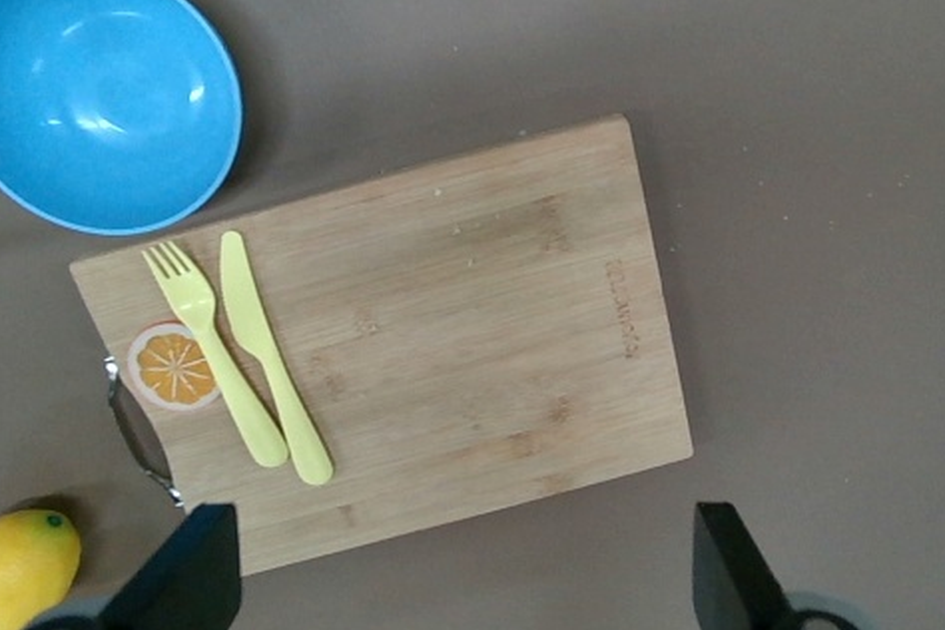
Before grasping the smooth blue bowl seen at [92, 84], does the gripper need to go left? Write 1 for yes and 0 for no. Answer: 1
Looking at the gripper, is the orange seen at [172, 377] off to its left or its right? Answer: Left
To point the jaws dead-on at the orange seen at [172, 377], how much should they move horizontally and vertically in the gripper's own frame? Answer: Left 0.194 m; down 0.052 m
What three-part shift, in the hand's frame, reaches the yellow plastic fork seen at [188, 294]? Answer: Left 0.178 m; up 0.000 m; forward 0.276 m
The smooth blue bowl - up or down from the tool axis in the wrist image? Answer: Up
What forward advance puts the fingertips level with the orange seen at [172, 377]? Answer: Around 0.288 m
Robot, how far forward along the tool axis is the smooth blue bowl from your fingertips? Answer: Around 0.249 m
